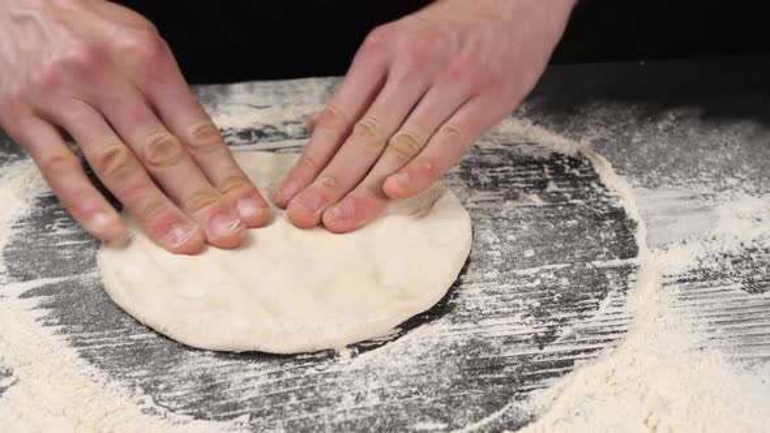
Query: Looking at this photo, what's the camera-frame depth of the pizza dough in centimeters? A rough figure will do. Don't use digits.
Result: fifty-seven centimetres
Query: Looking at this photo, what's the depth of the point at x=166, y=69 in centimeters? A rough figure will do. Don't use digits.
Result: sixty centimetres
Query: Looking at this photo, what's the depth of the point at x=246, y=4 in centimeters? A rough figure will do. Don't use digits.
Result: seventy-seven centimetres
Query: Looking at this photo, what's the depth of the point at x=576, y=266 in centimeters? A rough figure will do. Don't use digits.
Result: sixty centimetres
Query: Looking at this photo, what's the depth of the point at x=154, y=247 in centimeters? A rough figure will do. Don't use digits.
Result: fifty-nine centimetres
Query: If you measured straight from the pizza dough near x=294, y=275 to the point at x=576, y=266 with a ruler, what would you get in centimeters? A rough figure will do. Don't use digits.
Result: fifteen centimetres
